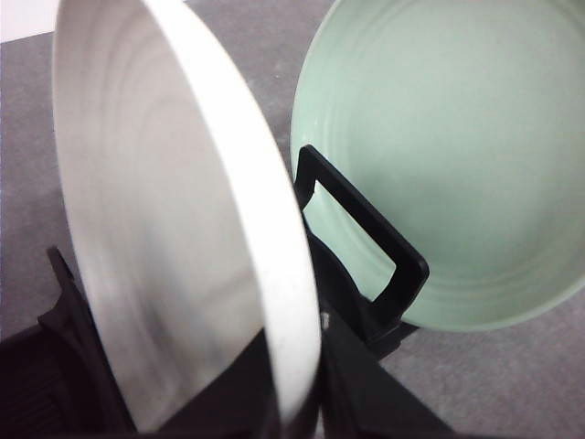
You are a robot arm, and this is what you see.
The point at x=202, y=330 sits 0.168 metres from the camera.
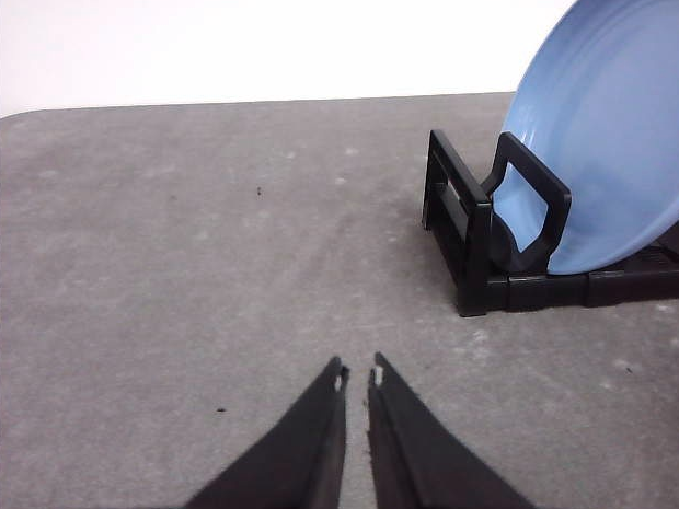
The point at x=363, y=335 sits 0.298 metres from the camera.
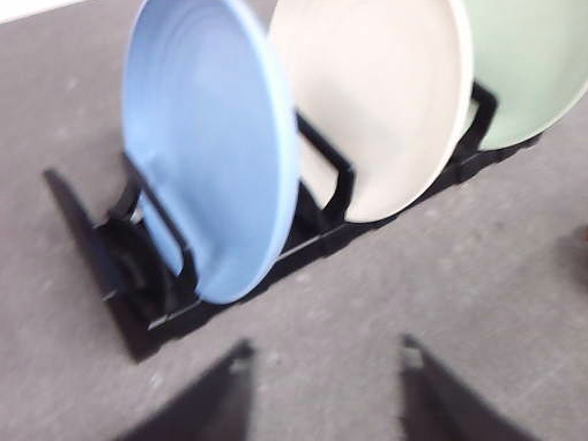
The point at x=504, y=136 sits 0.439 metres from the camera.
